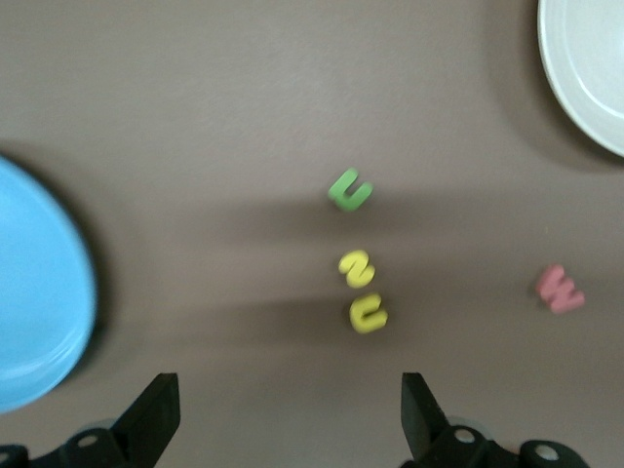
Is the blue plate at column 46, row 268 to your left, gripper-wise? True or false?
True.

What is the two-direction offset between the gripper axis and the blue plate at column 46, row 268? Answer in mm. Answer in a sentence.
The sideways and vertical offset from the gripper's axis to the blue plate at column 46, row 268 is 184mm to the left and 31mm up.

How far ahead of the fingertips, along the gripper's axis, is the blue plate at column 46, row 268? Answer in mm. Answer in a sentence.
The along-axis distance from the fingertips to the blue plate at column 46, row 268 works out to 109mm.

